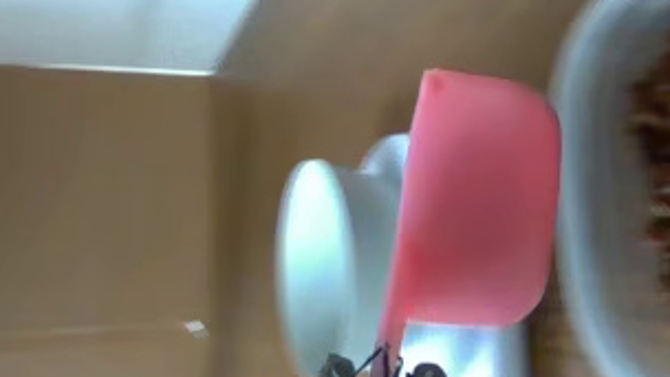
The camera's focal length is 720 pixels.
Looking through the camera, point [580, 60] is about 0.196 metres away.
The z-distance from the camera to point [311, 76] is 0.691 metres.
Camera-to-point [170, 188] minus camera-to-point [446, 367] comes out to 0.823 metres.
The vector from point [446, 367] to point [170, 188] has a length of 0.887 metres.
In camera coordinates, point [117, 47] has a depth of 1.095 metres.
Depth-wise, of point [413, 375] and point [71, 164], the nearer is point [413, 375].
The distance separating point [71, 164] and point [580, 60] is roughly 1.062 metres.
